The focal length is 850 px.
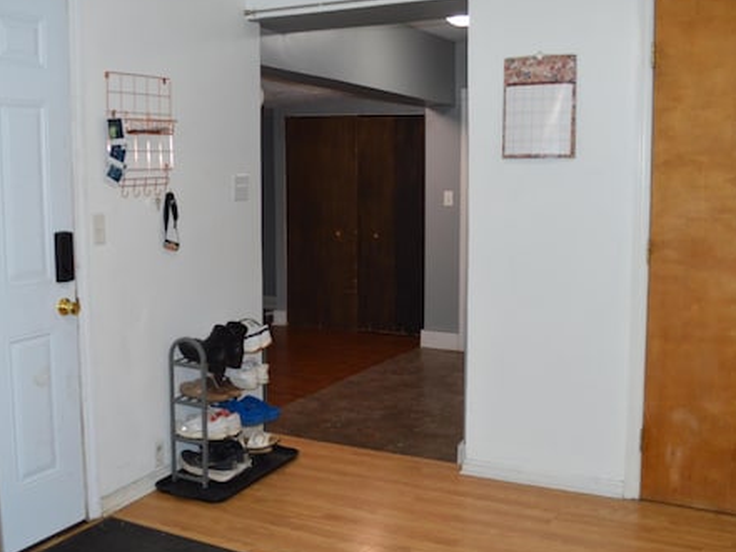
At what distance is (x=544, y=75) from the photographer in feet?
11.9

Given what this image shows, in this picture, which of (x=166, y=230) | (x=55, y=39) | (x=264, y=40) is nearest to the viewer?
(x=55, y=39)

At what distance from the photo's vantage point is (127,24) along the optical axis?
11.1 feet

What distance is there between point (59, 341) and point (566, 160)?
2.20 m

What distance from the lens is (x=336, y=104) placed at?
304 inches

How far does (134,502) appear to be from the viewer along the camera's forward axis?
3568 mm

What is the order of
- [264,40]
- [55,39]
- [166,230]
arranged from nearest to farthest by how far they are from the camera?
[55,39], [166,230], [264,40]

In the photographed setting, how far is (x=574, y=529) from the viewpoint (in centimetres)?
337

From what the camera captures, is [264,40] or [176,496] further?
[264,40]

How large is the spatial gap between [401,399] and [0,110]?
3.21 m

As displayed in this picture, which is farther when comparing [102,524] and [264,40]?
[264,40]

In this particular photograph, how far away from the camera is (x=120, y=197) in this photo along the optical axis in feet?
11.2

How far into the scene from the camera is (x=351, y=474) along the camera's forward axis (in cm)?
396

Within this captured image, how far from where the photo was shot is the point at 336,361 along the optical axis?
657cm

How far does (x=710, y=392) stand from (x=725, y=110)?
1136 millimetres

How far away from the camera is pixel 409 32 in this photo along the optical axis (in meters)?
6.25

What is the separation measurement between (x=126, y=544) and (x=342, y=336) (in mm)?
4553

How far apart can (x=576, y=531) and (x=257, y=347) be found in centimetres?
159

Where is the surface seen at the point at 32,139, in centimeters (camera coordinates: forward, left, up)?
(302, 121, 49)

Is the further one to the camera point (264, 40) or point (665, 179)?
point (264, 40)

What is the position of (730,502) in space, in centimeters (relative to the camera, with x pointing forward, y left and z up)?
(352, -147, -92)

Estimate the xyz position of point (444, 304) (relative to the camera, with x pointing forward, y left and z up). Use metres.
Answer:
(7.06, -0.63, -0.23)

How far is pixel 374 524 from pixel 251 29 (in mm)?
2426
